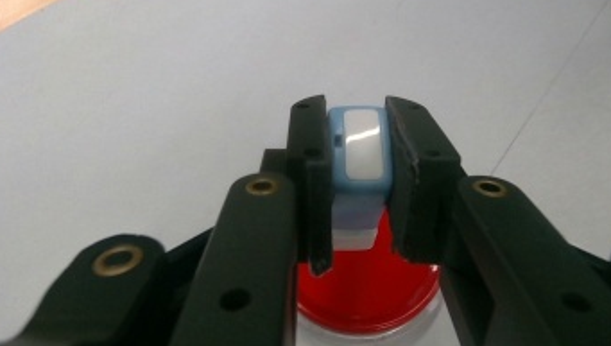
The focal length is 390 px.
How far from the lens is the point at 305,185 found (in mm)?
86

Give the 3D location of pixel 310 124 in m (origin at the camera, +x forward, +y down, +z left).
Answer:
(0.100, -0.012, -0.002)

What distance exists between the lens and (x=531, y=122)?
0.665ft

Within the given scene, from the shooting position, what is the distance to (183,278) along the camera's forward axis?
7.4 cm

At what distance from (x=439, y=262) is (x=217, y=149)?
5.54 inches

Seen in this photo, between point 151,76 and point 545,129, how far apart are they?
223mm

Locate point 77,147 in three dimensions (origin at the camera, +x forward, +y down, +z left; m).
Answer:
(0.207, -0.013, 0.118)

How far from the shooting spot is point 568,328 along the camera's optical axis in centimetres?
4.7

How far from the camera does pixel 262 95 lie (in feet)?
0.72

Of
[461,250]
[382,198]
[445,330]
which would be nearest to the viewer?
[461,250]

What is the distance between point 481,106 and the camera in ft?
0.69

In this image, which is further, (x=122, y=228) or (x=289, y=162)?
(x=122, y=228)

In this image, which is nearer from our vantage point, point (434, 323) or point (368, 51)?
point (434, 323)

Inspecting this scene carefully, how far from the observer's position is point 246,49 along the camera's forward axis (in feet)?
0.78

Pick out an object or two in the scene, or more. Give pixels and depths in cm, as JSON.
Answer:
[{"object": "round red dish", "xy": [370, 298], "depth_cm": 15.0}]

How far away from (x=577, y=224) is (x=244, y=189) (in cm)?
16.9

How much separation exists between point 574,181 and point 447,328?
0.10 metres

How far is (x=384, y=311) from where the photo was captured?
14.7 cm
